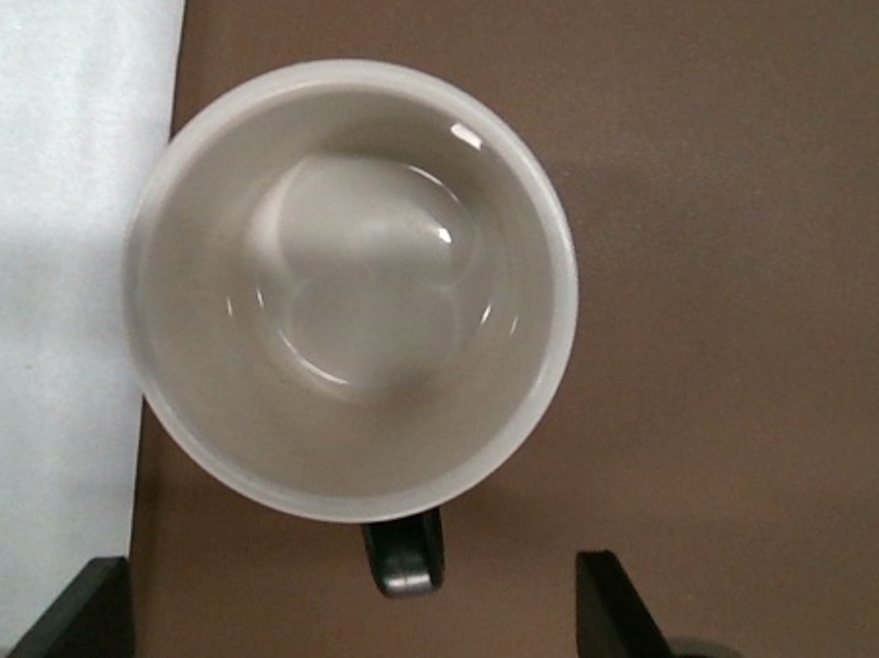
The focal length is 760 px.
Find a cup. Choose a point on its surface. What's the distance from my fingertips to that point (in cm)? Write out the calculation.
Where the fingertips would meet: pixel (355, 565), depth ≈ 16.4 cm
Cup: pixel (350, 286), depth ≈ 23.9 cm
Forward = object depth - fingertip depth = 23.9 - 16.4 = 7.5 cm
Right of the fingertips ≈ -0.6 cm
Down from the fingertips ≈ -6.1 cm
Distance = √(forward² + right² + down²) = √(7.5² + (-0.6)² + (-6.1)²) = 9.7 cm
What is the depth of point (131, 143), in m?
0.24
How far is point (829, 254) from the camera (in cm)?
23.4
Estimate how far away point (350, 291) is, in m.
0.24
